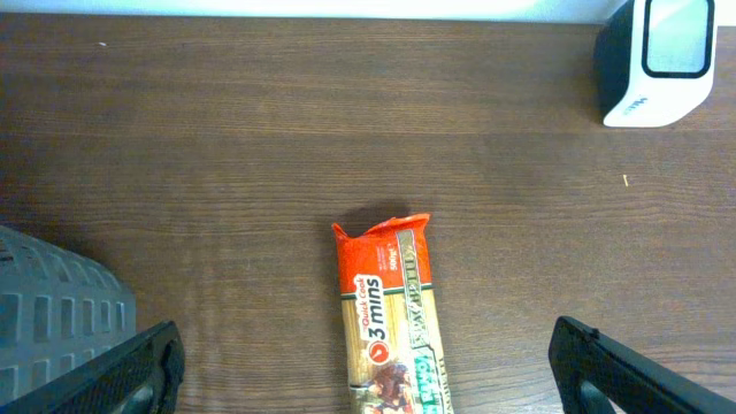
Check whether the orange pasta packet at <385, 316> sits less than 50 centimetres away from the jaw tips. yes
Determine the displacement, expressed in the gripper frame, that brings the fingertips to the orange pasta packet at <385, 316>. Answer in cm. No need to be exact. right: 1 centimetre, then down: 15 centimetres, then forward: 18 centimetres
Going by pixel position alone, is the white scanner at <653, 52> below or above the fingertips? above
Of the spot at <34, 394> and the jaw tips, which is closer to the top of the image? the jaw tips
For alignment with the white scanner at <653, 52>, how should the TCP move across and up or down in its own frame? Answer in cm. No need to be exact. right: 29 centimetres, then up: 5 centimetres
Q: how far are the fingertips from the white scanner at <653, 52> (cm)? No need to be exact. 44 centimetres
